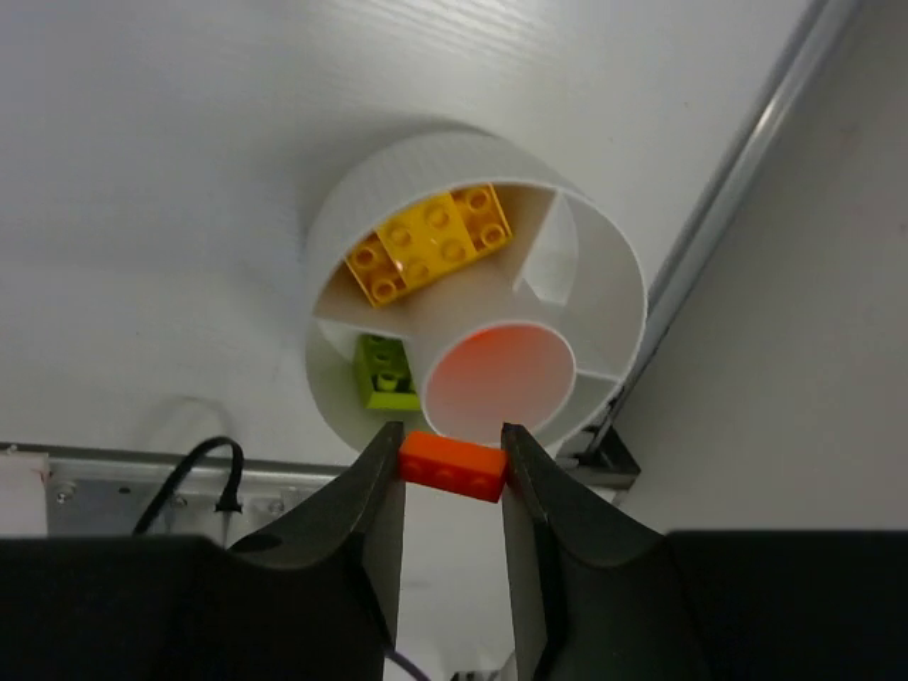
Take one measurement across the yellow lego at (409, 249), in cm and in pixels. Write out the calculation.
Real size ≈ 6.3 cm
Endpoints: (356, 276), (500, 204)
Apparent size = √((500 − 356)² + (276 − 204)²) = 161 px
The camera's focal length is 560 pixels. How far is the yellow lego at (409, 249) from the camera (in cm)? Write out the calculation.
Depth = focal length × real size ÷ apparent size = 560 × 6.3 ÷ 161 = 21.9 cm
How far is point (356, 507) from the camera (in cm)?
8.6
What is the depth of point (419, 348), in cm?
21.5
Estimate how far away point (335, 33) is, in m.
0.24
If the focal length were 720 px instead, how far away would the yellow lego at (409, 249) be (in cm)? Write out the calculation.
Depth = focal length × real size ÷ apparent size = 720 × 6.3 ÷ 161 = 28.2 cm
